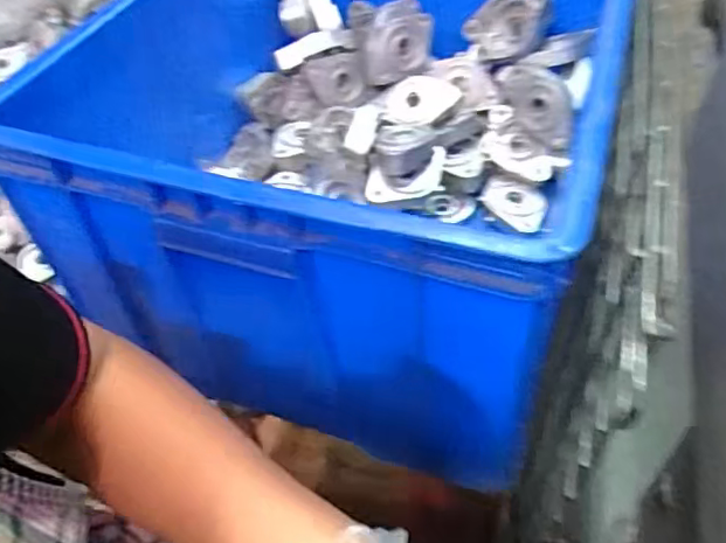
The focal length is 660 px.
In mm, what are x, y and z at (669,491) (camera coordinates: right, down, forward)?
(384, 274, 848)

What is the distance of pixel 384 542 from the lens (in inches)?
14.71

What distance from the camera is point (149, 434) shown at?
36.3 centimetres

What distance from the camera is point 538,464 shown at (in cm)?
48.0

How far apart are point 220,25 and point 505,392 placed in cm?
53.8

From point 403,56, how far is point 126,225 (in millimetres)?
422

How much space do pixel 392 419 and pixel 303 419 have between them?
9.3 centimetres

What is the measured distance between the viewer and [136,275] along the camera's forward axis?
500mm

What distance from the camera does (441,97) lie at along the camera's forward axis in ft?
2.455

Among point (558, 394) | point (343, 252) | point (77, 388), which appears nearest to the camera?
point (77, 388)

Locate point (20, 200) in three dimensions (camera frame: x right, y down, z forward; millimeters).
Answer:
(-244, -51, 471)

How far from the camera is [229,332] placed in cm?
52.2

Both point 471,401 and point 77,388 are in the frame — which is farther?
point 471,401

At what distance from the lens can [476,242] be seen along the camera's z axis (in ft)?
1.099

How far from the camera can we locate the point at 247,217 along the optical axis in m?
0.405

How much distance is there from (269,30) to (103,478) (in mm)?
538

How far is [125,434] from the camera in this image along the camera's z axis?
1.179 ft

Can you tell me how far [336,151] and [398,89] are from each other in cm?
12.6

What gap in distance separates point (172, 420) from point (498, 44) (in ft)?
1.857

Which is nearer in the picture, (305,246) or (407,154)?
(305,246)

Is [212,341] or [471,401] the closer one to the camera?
[471,401]

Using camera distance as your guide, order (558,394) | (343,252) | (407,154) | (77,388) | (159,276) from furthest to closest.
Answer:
1. (407,154)
2. (159,276)
3. (558,394)
4. (343,252)
5. (77,388)

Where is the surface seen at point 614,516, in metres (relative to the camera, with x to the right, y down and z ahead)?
(0.416, 0.404, 1.122)
